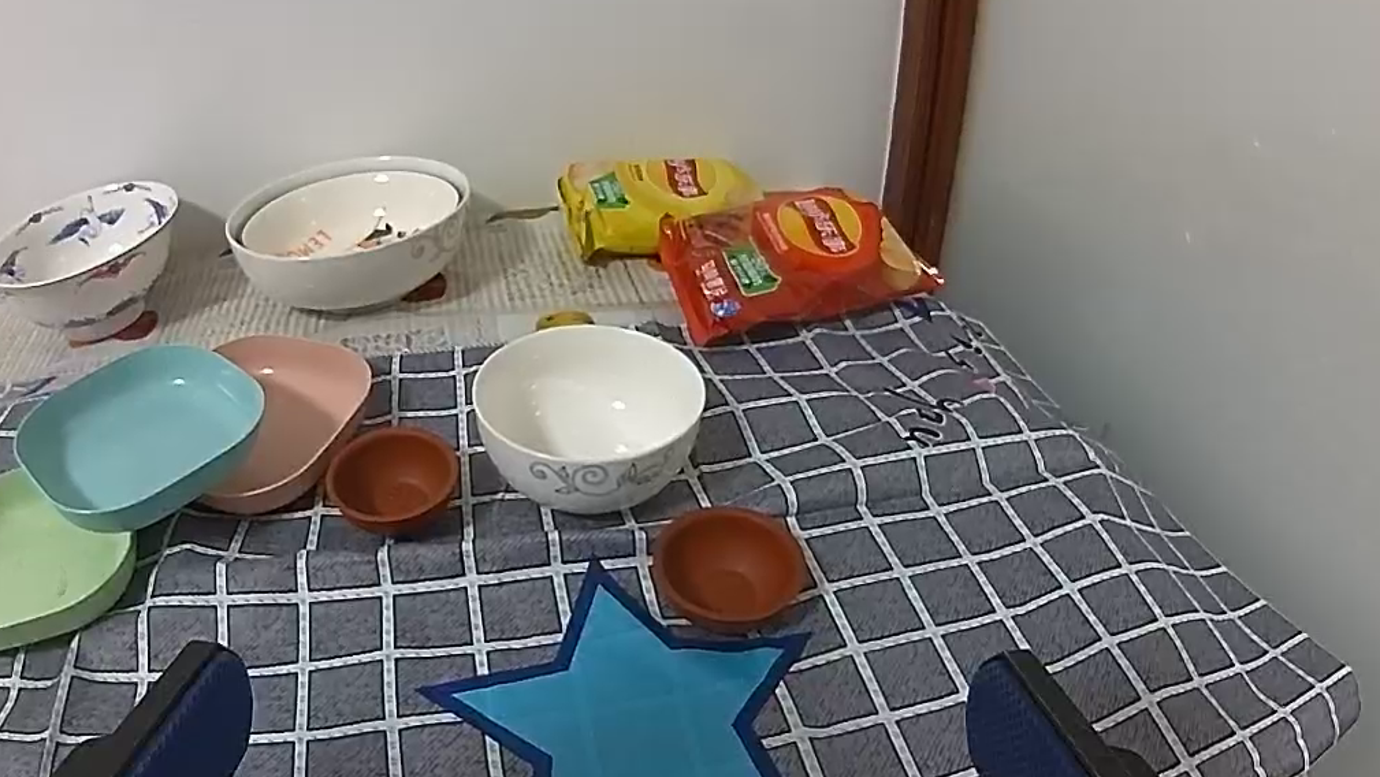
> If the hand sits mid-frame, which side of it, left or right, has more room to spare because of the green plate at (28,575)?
right
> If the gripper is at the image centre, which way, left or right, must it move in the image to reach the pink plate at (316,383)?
left
